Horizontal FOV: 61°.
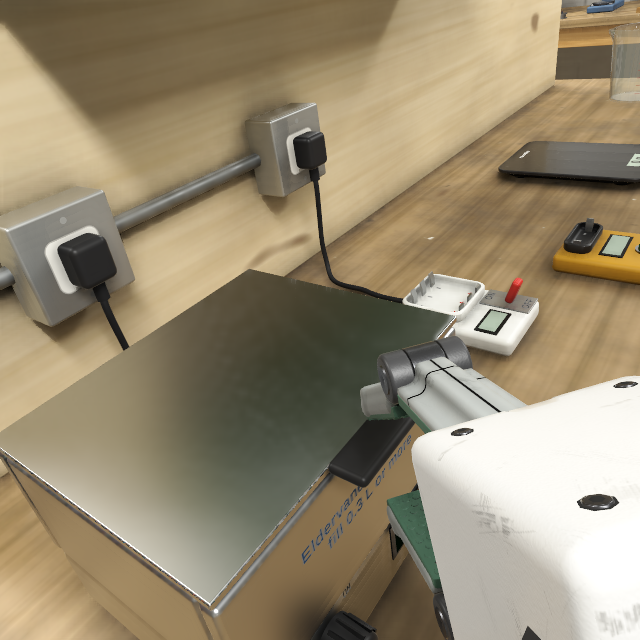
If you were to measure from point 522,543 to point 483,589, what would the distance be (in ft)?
0.073

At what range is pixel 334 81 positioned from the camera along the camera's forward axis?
69.8cm

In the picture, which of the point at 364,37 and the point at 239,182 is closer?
the point at 239,182

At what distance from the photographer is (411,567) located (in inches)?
13.45

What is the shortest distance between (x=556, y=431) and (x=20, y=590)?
1.325 feet

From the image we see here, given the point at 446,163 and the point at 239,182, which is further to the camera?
the point at 446,163

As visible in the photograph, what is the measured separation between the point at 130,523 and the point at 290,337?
0.445ft

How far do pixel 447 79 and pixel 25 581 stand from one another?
933 millimetres

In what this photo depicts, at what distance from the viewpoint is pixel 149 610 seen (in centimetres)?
24.9

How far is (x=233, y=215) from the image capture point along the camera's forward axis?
1.995 feet

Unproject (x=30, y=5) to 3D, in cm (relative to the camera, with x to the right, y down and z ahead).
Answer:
(-21.3, -23.1, 39.8)

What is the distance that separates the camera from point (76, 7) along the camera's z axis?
424 mm

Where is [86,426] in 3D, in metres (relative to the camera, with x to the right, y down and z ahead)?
(-0.118, 0.054, 0.273)

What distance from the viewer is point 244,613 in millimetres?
202

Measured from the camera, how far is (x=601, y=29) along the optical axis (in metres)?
2.530

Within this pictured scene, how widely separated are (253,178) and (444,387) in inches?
20.61

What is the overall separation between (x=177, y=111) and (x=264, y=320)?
0.289 metres

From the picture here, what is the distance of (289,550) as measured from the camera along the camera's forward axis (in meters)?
0.218

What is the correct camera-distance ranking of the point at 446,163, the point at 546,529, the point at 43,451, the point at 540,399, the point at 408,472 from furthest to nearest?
1. the point at 446,163
2. the point at 540,399
3. the point at 408,472
4. the point at 43,451
5. the point at 546,529

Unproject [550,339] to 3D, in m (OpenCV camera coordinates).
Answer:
(0.221, 0.019, 0.518)

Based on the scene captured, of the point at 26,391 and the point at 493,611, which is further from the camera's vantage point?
the point at 26,391

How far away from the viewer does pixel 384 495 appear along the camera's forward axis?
28.4 centimetres

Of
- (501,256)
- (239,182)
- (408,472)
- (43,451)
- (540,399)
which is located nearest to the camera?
(43,451)
